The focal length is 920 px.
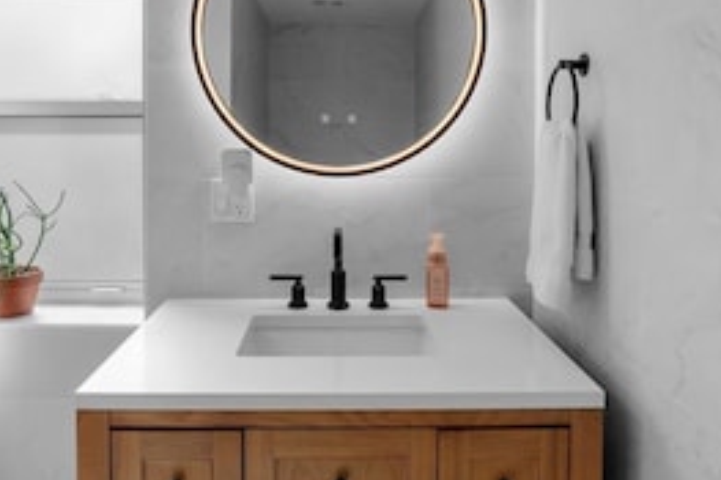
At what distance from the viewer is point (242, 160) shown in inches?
93.2

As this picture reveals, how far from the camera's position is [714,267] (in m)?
1.38

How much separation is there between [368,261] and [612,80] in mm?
891

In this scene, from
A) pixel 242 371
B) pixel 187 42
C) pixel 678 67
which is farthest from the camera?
pixel 187 42

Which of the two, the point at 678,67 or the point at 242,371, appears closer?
the point at 678,67

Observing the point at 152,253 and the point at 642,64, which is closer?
the point at 642,64

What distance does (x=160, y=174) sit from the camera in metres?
2.41

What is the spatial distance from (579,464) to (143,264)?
1.30m

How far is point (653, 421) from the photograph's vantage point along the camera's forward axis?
5.38 ft

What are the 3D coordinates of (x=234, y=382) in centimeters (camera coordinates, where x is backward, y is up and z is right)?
(-168, -26, -23)

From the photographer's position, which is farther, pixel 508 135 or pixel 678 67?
pixel 508 135

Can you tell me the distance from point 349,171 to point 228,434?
95 centimetres

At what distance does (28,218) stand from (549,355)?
5.01 feet

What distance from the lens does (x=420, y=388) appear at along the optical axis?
1.67 m

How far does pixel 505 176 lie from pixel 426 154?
219 millimetres

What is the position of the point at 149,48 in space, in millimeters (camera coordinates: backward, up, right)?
(-2365, 507, -557)

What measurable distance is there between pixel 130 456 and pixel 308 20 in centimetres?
122

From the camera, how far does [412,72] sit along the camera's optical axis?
7.80ft

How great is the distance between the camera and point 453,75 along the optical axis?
7.86 feet

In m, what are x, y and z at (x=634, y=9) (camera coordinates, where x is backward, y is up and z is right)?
(-1.65, 0.42, 0.49)

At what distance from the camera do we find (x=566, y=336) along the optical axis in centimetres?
216

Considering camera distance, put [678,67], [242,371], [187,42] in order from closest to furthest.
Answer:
[678,67]
[242,371]
[187,42]

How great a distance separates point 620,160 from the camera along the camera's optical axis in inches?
69.6
